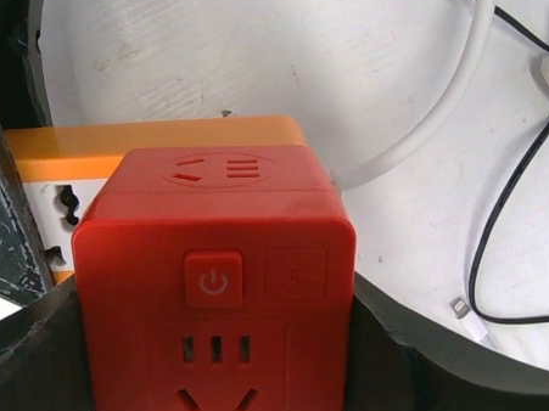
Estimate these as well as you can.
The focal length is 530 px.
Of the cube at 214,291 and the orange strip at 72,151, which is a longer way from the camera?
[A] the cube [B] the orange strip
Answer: B
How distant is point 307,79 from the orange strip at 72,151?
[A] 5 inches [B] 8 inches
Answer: A
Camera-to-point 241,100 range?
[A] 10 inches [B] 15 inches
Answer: A
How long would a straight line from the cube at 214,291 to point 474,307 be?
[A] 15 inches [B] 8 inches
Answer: B
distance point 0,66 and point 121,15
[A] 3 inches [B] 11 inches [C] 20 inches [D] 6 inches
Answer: A
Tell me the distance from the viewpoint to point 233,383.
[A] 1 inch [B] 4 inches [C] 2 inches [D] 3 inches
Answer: B
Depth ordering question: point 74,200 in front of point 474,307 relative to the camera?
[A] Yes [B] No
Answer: A
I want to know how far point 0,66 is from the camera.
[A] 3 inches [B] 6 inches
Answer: B
